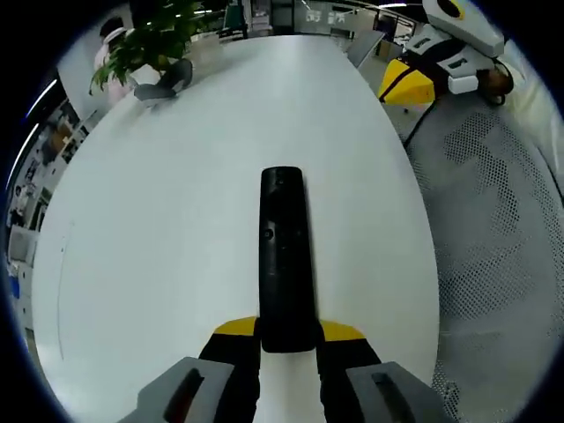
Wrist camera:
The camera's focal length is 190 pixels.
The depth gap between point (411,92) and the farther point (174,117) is 156 mm.
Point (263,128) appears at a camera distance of 217 mm.
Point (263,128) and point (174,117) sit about 204 mm from each other.
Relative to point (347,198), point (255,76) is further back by 142 mm.
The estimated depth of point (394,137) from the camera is 210 mm.
